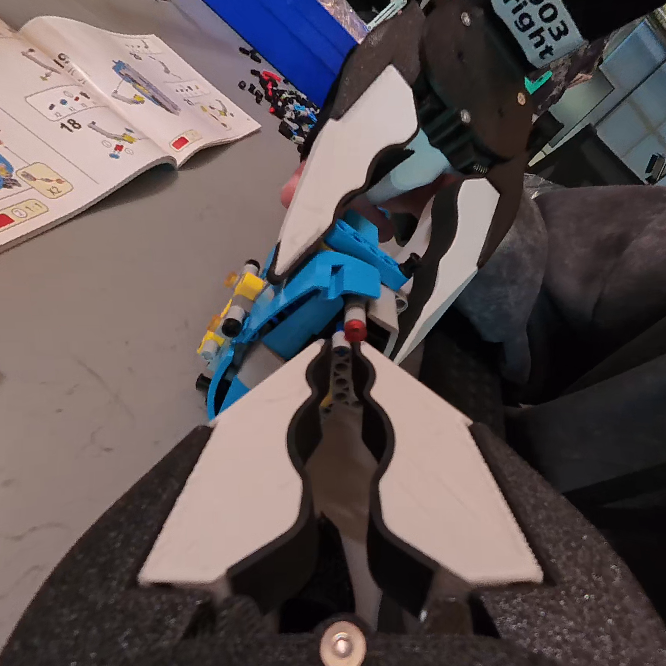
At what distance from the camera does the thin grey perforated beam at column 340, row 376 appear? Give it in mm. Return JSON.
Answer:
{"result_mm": 143}
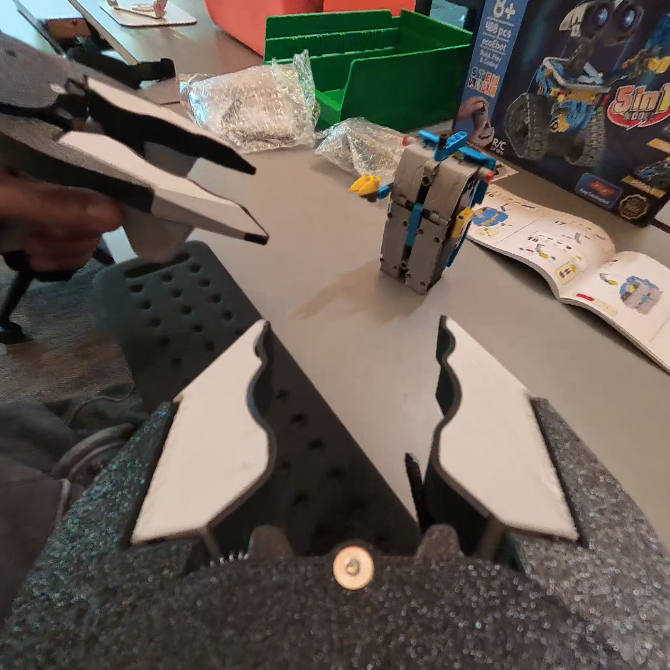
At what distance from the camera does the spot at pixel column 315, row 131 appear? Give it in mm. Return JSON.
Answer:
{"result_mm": 528}
